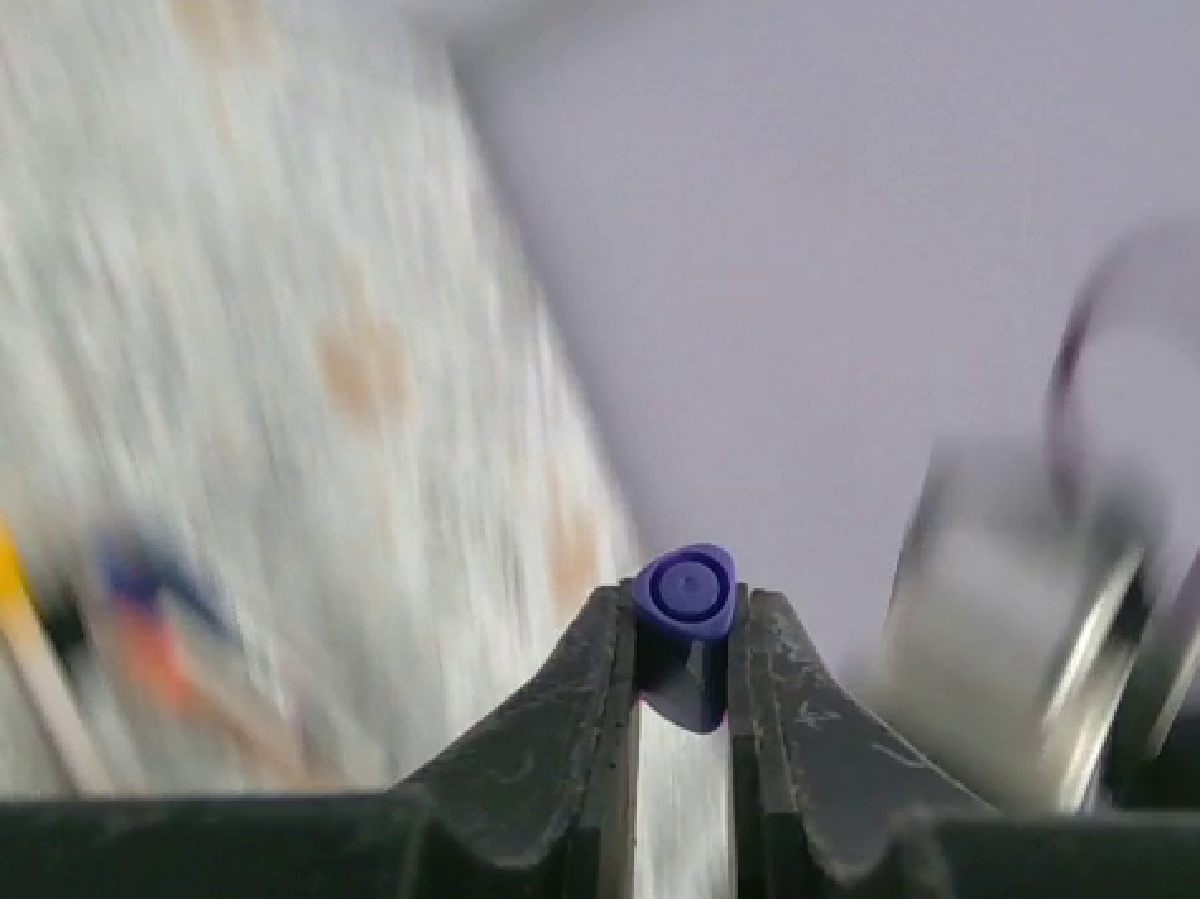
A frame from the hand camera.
Input: Tell me the distance between the camera and the purple cap at (688,582). [millimetres]
Output: about 130 millimeters
Input: the purple cap at (688,582) how wide
[millimetres]
Output: about 12 millimeters
